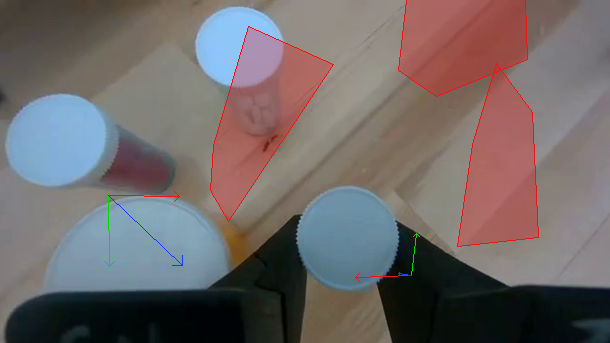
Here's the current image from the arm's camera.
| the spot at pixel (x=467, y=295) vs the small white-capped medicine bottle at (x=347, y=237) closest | the spot at pixel (x=467, y=295) |
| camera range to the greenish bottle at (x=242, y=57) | 90 mm |
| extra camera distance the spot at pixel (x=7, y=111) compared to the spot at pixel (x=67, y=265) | 70 mm |
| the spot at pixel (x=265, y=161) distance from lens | 147 mm |
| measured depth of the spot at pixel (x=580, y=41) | 167 mm |
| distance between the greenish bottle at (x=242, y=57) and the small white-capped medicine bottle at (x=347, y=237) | 58 mm |
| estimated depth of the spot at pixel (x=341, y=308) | 139 mm |
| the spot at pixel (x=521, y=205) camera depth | 151 mm |
